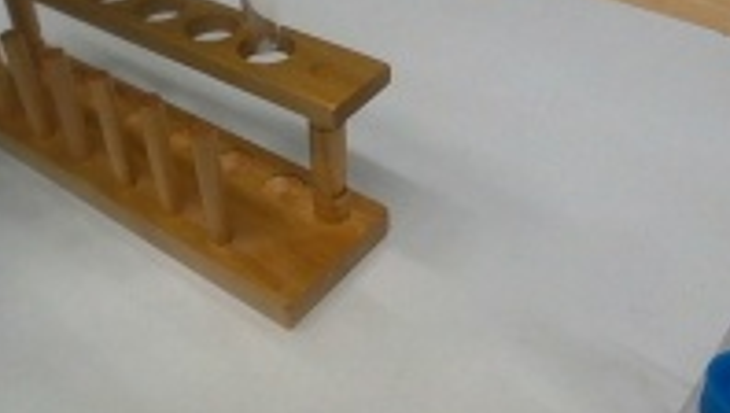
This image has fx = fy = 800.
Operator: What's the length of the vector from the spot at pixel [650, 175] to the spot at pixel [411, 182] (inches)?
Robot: 4.3
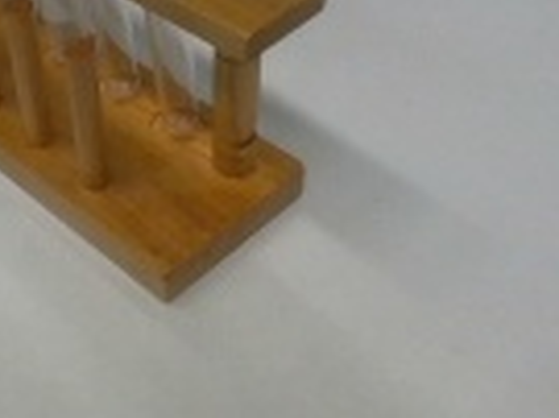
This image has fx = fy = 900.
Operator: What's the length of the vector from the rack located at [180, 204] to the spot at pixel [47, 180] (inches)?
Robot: 1.8
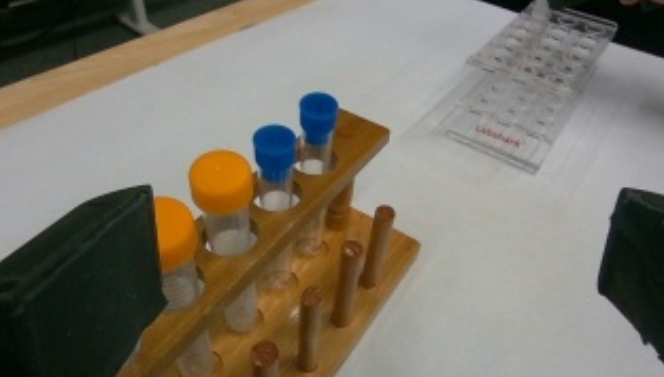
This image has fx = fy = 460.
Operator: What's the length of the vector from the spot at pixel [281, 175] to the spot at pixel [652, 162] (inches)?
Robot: 13.8
